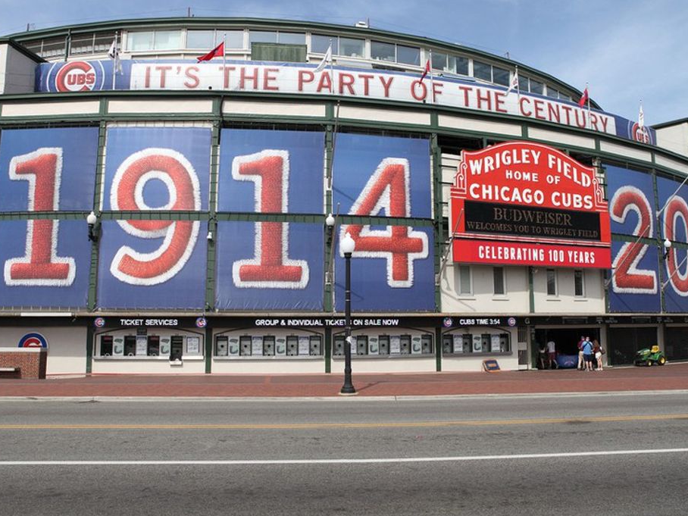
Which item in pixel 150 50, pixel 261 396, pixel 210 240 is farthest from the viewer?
pixel 150 50

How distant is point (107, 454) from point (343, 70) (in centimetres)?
2452

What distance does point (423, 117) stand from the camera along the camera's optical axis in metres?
29.3

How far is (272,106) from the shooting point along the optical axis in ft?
92.7

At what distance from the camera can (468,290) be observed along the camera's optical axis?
2895 centimetres

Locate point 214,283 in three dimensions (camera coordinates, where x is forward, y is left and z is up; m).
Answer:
(26.93, 6.07, -1.20)

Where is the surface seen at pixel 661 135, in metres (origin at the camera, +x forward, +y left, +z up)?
(41.59, -24.33, 9.39)

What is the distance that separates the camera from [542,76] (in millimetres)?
47238

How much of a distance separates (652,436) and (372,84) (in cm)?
2335

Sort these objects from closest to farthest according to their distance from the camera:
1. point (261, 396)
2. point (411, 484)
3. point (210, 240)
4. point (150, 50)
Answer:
1. point (411, 484)
2. point (261, 396)
3. point (210, 240)
4. point (150, 50)

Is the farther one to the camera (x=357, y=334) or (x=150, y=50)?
(x=150, y=50)

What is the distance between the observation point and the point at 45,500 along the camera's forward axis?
745 centimetres

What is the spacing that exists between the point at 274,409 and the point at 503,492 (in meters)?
9.06

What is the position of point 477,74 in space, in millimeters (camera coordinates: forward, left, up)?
(45245, -11006, 15070)

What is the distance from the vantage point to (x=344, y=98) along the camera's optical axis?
28245 mm

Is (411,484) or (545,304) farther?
(545,304)

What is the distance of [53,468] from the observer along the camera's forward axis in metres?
8.91

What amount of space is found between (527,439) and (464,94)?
957 inches

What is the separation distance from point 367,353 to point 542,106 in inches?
712

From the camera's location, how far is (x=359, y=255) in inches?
1086

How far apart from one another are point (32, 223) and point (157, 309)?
744cm

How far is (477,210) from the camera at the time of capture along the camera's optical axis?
2842 cm

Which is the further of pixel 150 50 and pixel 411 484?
pixel 150 50
